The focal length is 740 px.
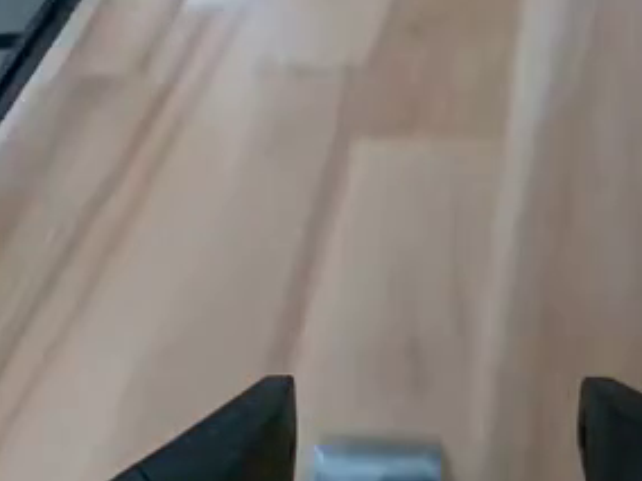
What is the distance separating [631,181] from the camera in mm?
181

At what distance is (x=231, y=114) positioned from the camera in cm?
24.2

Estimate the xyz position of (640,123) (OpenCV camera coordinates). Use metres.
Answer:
(0.086, -0.031, 0.192)

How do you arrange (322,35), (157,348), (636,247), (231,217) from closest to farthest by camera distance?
(636,247)
(157,348)
(231,217)
(322,35)

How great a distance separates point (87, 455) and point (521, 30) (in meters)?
0.175

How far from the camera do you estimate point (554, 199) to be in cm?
18.4

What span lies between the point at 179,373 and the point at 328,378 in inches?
1.54

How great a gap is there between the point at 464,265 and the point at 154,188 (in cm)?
10.3

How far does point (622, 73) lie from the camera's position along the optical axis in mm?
205

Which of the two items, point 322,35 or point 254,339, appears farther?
point 322,35

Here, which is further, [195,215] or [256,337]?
[195,215]

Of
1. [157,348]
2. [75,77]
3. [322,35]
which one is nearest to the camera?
[157,348]

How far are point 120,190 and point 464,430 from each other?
0.135 meters

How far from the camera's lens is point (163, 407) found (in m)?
0.178

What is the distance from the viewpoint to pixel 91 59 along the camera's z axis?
287 millimetres

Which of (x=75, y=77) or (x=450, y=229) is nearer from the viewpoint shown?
(x=450, y=229)

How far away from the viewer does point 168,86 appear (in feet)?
0.859

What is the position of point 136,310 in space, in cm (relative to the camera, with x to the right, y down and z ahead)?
(-4.9, 1.9, 20.1)

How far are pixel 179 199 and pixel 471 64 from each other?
0.098 meters

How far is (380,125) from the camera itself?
219 millimetres

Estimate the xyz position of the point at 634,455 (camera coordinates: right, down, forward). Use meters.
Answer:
(0.038, 0.026, 0.084)

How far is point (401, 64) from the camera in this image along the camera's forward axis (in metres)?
0.234
